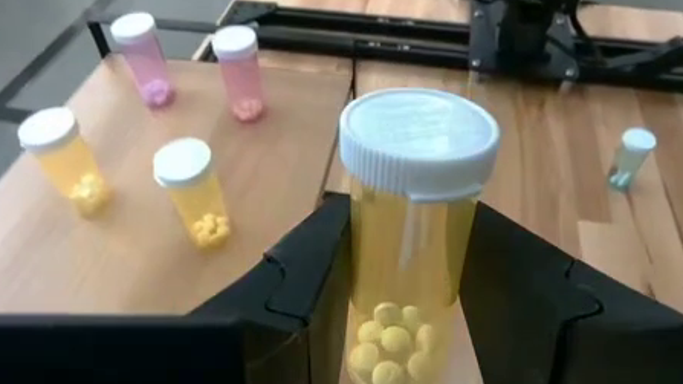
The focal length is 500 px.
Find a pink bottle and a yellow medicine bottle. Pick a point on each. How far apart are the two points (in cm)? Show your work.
Pink bottle: at (133, 29), depth ≈ 30.9 cm
Yellow medicine bottle: at (417, 136), depth ≈ 8.6 cm
Offset in the image plane ≈ 16.8 cm
Depth offset = 30.9 − 8.6 = 22.3 cm
Straight-line distance = √(offset in the image plane² + depth offset²) = √(16.8² + 22.3²) = 27.9 cm
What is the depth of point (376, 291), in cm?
9.5
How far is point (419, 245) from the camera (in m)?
0.09
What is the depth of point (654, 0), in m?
2.18
